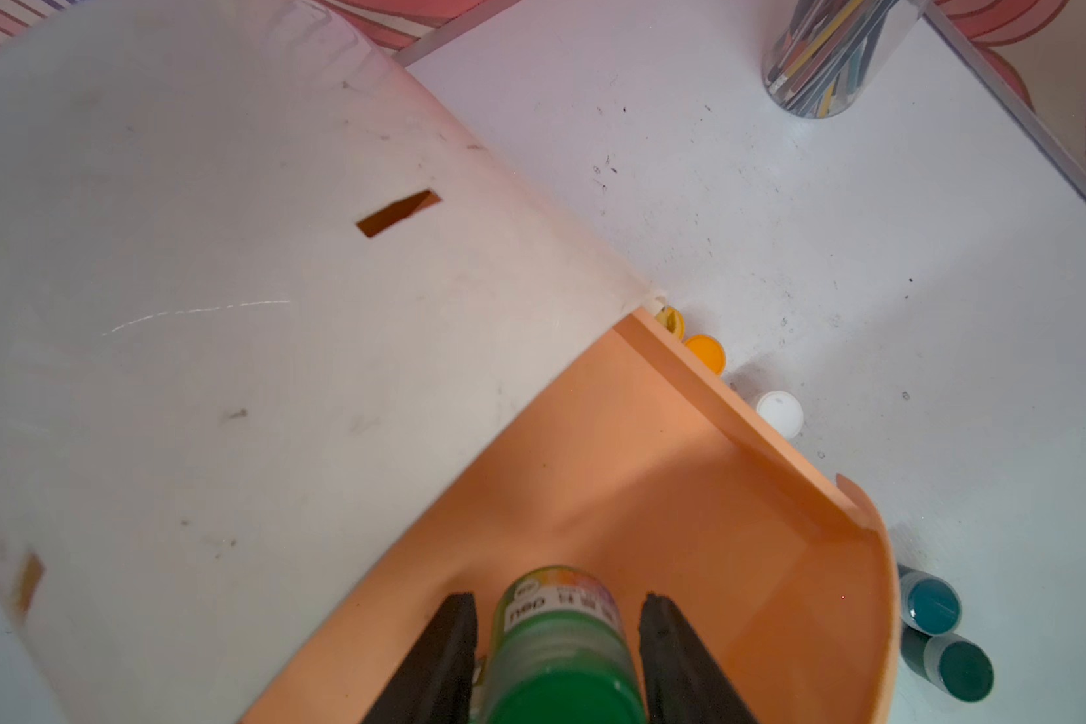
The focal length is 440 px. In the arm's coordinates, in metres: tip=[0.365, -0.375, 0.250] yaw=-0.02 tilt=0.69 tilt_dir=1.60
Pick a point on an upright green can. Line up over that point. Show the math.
Upright green can: pixel (562, 722)
Spot straight below the gripper: (555, 621)
Error right in the image: about 0.001 m
Error up in the image: about -0.011 m
Image right, in the arm's axes = (cos(yaw), sin(yaw)) = (cos(-0.02), sin(-0.02)) = (1.000, -0.020)
Image up, in the arm's axes = (-sin(yaw), cos(yaw)) = (0.020, 1.000)
Move = error right * image right + error up * image up = 0.001 * (1.000, -0.020) + (-0.011) * (0.020, 1.000) = (0.001, -0.011) m
Target = tip + move = (0.365, -0.375) + (0.001, -0.011) = (0.366, -0.386) m
Distance to move = sqrt(0.001^2 + (-0.011)^2) = 0.011 m
Lined up before the move (within 0.02 m)? 0.011 < 0.02, so yes
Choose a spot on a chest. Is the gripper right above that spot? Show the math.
Chest: pixel (228, 291)
Spot straight below the gripper: (555, 621)
Error right in the image: about -0.075 m
Error up in the image: about 0.069 m
Image right, in the arm's axes = (cos(yaw), sin(yaw)) = (cos(-0.02), sin(-0.02)) = (1.000, -0.020)
Image up, in the arm's axes = (-sin(yaw), cos(yaw)) = (0.020, 1.000)
Move = error right * image right + error up * image up = -0.075 * (1.000, -0.020) + 0.069 * (0.020, 1.000) = (-0.074, 0.071) m
Target = tip + move = (0.365, -0.375) + (-0.074, 0.071) = (0.291, -0.304) m
Distance to move = sqrt((-0.074)^2 + 0.071^2) = 0.103 m
Lined up (within 0.02 m)? 0.103 >= 0.02, so no
